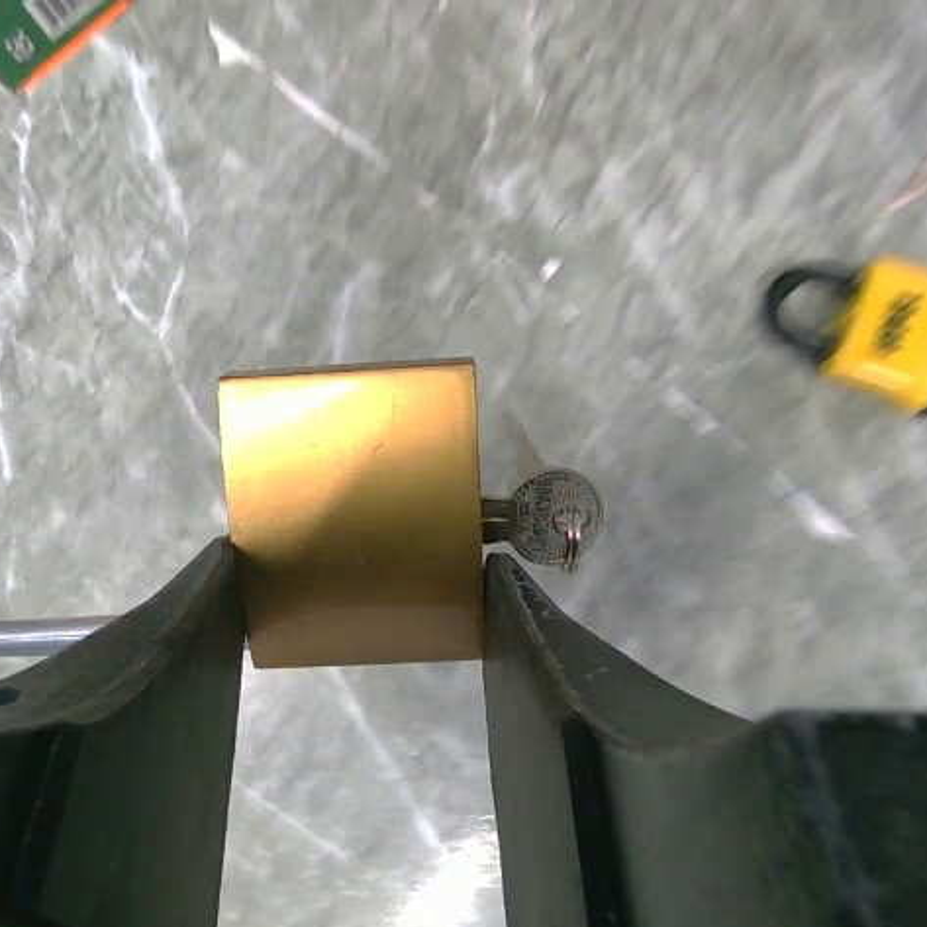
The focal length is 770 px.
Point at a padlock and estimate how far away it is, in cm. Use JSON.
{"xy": [902, 341], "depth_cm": 26.0}
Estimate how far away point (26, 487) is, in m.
0.304
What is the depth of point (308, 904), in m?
0.283
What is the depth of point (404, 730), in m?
0.286
